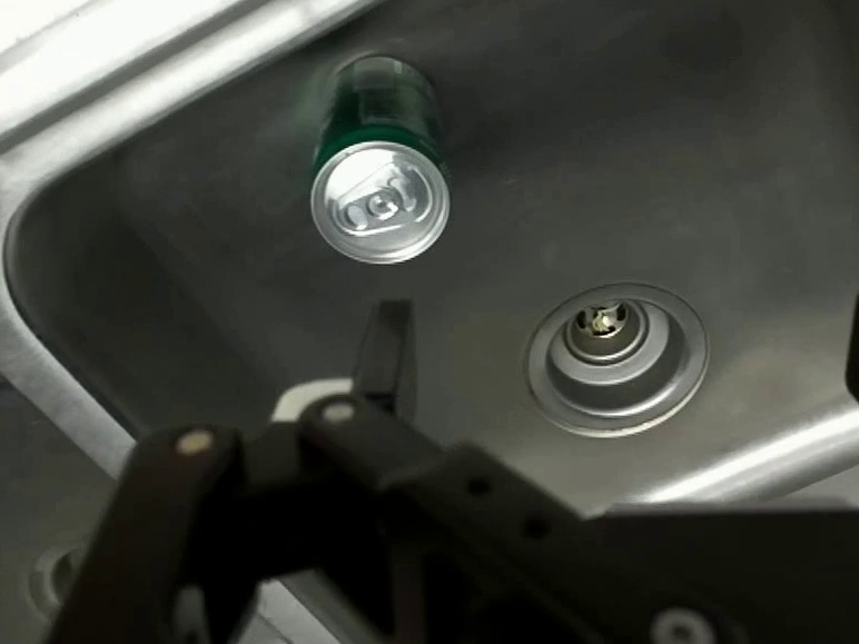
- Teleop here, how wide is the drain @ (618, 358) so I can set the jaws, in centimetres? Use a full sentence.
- Width-wise, the drain @ (618, 358) comes in at 11.2 centimeters.
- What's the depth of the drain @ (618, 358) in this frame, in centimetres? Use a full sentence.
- From the look of it, the drain @ (618, 358) is 50.9 centimeters from the camera.
